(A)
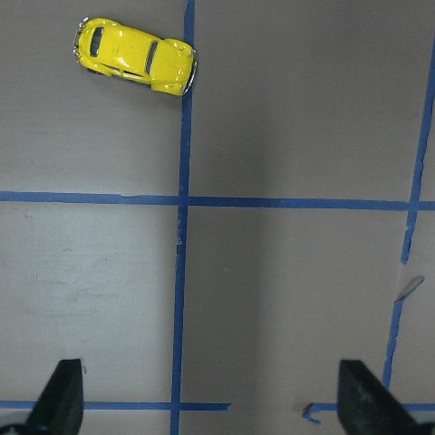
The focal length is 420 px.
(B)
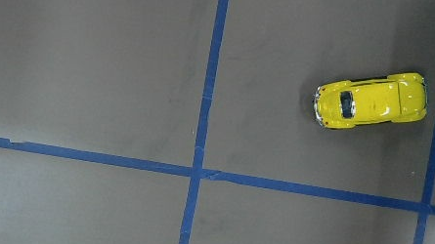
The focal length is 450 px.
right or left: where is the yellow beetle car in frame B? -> Right.
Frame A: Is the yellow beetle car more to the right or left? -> Left.
